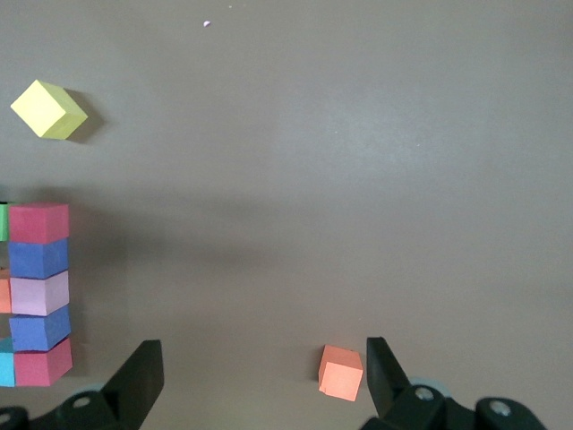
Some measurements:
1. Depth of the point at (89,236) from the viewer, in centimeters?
Approximately 61.4 cm.
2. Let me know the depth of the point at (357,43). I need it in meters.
Approximately 0.546 m.
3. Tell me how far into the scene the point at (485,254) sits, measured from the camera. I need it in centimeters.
Approximately 58.7 cm.
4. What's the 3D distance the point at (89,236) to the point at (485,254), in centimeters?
Approximately 69.2 cm.
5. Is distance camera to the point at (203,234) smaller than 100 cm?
Yep.
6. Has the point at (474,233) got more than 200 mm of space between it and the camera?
Yep.
